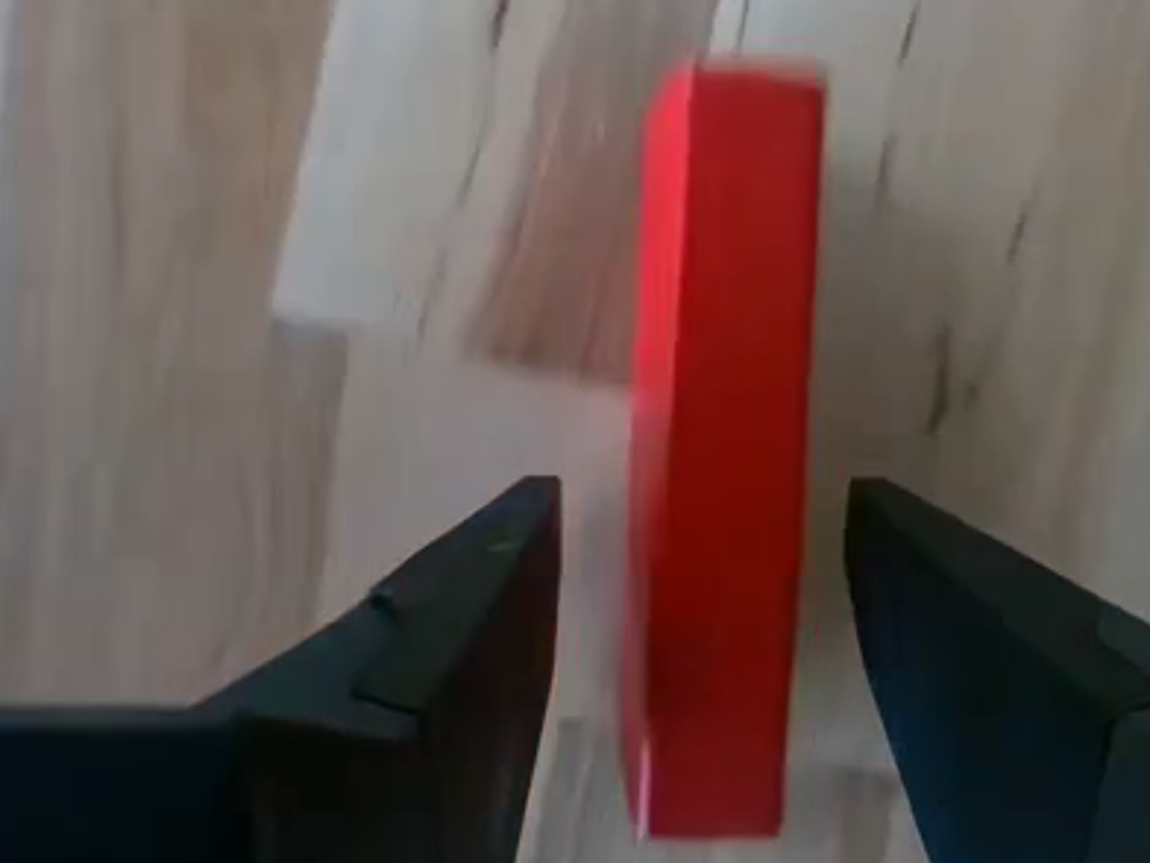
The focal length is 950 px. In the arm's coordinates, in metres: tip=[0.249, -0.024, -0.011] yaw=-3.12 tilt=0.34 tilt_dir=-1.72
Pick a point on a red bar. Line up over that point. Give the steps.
Red bar: pixel (723, 459)
Spot straight below the gripper: (721, 526)
Offset right in the picture ≈ -0.003 m
Offset up in the picture ≈ 0.011 m
Picture right, in the arm's axes = (cos(yaw), sin(yaw)) = (cos(-3.12), sin(-3.12)) = (-1.000, -0.022)
Picture up, in the arm's axes = (-sin(yaw), cos(yaw)) = (0.022, -1.000)
Move = offset right × picture right + offset up × picture up = -0.003 × (-1.000, -0.022) + 0.011 × (0.022, -1.000) = (0.003, -0.011) m
Target = tip + move = (0.249, -0.024) + (0.003, -0.011) = (0.252, -0.035) m
Distance to move = √(0.003² + (-0.011)²) = 0.011 m
Lined up already (within 0.02 m)? 0.011 < 0.02, so yes
